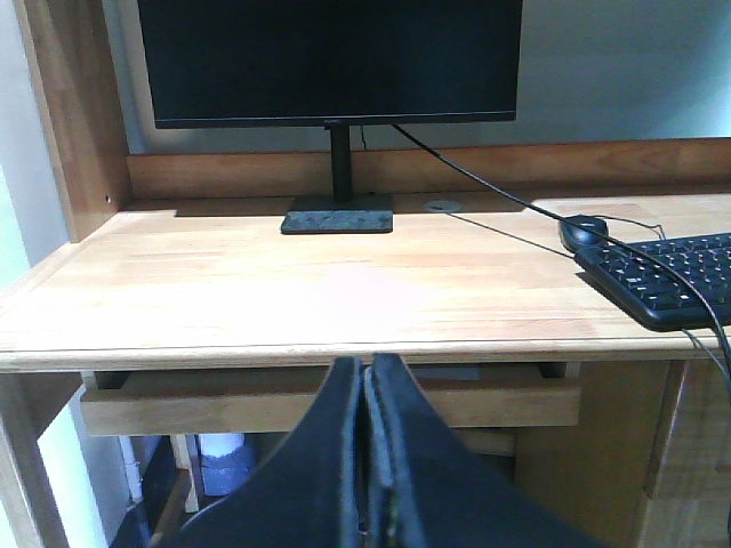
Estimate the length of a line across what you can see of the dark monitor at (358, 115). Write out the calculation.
Physical size ≈ 52.9 cm
Opposite edges: (154, 115), (514, 115)
Size in the image = 514 - 154 = 360 px
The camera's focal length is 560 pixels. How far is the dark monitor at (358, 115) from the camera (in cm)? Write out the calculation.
Depth = focal length * physical size / size in the image = 560 * 52.9 / 360 = 82.3 cm
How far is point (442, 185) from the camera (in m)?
1.03
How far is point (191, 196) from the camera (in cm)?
104.5
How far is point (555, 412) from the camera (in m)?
0.60
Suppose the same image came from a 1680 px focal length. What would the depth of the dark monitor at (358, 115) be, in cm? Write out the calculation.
Depth = focal length * physical size / size in the image = 1680 * 52.9 / 360 = 246.9 cm
